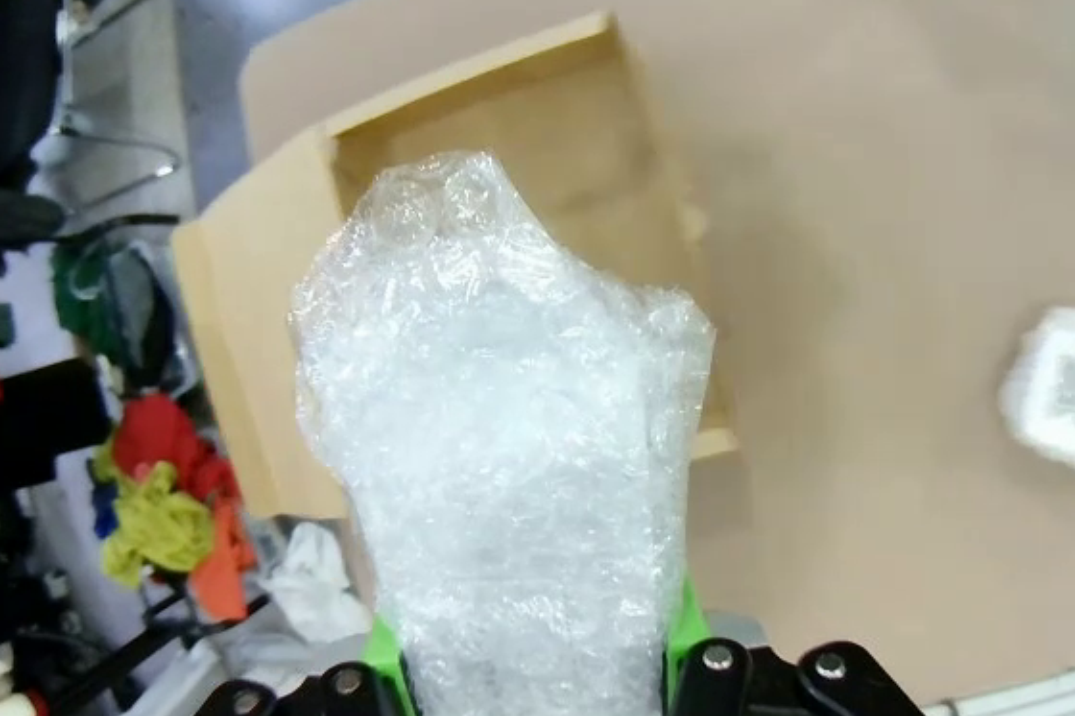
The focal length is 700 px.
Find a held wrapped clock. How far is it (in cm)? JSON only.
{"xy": [505, 509], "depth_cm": 10.7}
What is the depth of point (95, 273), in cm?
140.8
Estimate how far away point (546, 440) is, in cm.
10.4
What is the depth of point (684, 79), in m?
0.407
